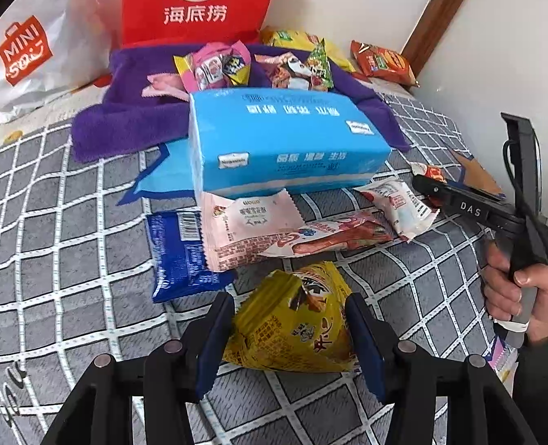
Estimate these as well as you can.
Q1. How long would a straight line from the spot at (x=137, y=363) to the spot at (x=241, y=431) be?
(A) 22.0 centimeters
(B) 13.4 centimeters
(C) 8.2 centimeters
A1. C

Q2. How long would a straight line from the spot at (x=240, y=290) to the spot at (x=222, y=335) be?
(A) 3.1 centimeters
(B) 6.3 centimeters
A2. B

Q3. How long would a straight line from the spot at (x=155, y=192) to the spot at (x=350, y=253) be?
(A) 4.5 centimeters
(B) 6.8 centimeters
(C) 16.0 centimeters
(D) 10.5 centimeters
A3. C

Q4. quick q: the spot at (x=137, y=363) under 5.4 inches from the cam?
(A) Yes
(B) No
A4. A

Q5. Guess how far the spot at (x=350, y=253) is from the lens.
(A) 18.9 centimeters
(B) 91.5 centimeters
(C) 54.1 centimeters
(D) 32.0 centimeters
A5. A

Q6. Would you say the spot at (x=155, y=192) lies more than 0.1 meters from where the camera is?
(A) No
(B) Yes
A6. B

